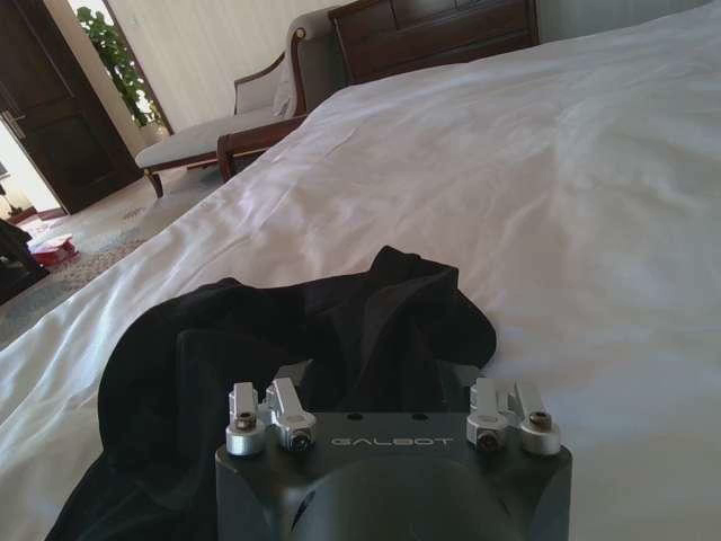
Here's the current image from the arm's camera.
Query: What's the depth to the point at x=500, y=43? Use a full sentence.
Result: The camera sees the point at x=500, y=43 at a depth of 2.390 meters.
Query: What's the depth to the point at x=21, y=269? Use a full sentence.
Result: The camera sees the point at x=21, y=269 at a depth of 2.905 meters.
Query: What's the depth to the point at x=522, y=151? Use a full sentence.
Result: The camera sees the point at x=522, y=151 at a depth of 0.550 meters.
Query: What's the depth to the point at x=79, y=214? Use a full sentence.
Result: The camera sees the point at x=79, y=214 at a depth of 4.073 meters.
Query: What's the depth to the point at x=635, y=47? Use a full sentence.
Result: The camera sees the point at x=635, y=47 at a depth of 0.799 meters.
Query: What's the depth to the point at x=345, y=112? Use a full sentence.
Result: The camera sees the point at x=345, y=112 at a depth of 1.093 meters.
